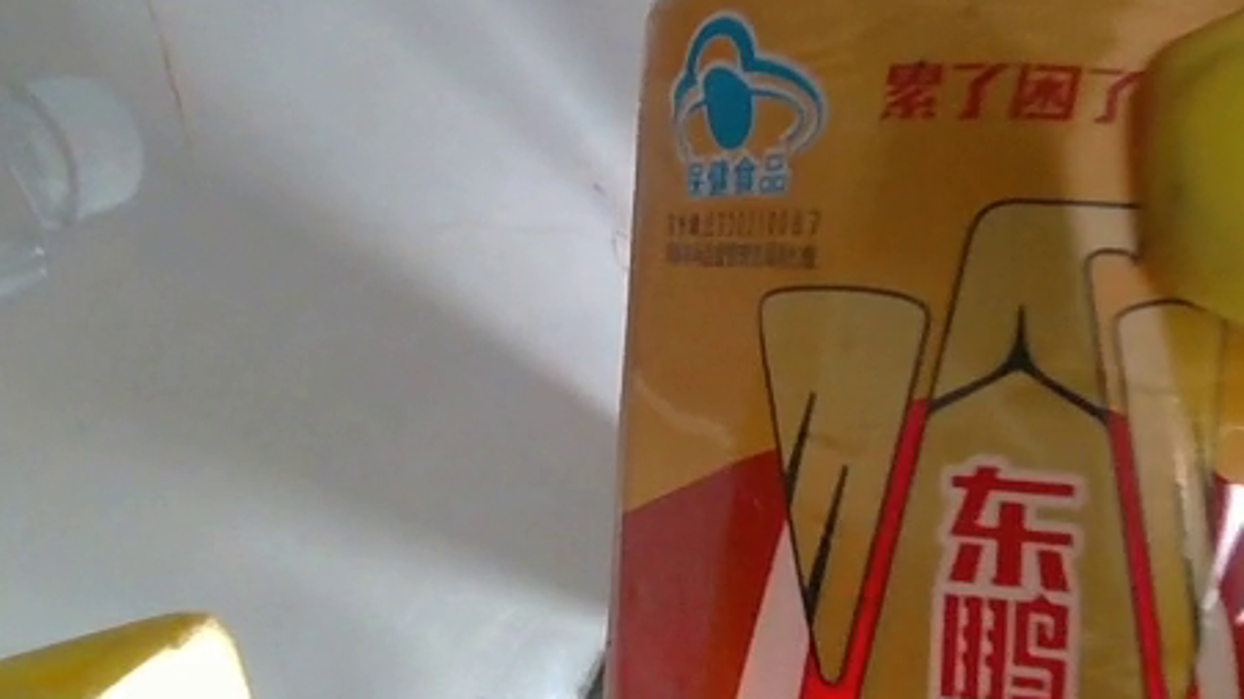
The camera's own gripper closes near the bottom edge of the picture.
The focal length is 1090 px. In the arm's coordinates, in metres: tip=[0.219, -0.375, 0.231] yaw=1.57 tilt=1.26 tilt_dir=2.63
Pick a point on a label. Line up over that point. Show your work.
Label: pixel (975, 436)
Spot straight below the gripper: left of the image
Gap right in the image ~ -0.021 m (as if seen from straight overhead; perspective puts the point's pixel right of the landing spot)
Gap up in the image ~ 0.008 m
Image right, in the arm's axes = (cos(yaw), sin(yaw)) = (cos(1.57), sin(1.57)) = (0.001, 1.000)
Image up, in the arm's axes = (-sin(yaw), cos(yaw)) = (-1.000, 0.001)
Move = gap right * image right + gap up * image up = -0.021 * (0.001, 1.000) + 0.008 * (-1.000, 0.001) = (-0.008, -0.021) m
Target = tip + move = (0.219, -0.375) + (-0.008, -0.021) = (0.211, -0.396) m
Length of the move = sqrt((-0.008)**2 + (-0.021)**2) = 0.022 m
Lined up already (within 0.02 m)? 0.022 >= 0.02, so no
